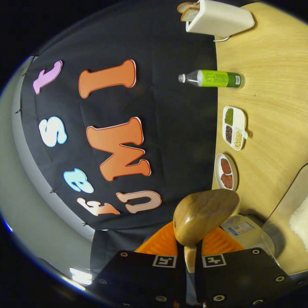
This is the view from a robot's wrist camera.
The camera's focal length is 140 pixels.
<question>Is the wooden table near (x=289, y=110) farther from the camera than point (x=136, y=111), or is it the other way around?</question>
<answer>Point (x=136, y=111)</answer>
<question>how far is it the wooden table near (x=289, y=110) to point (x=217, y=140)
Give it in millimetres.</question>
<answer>515 mm</answer>
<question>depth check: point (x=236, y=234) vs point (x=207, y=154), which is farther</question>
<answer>Point (x=207, y=154)</answer>
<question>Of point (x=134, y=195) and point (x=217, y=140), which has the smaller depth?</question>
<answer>Point (x=217, y=140)</answer>
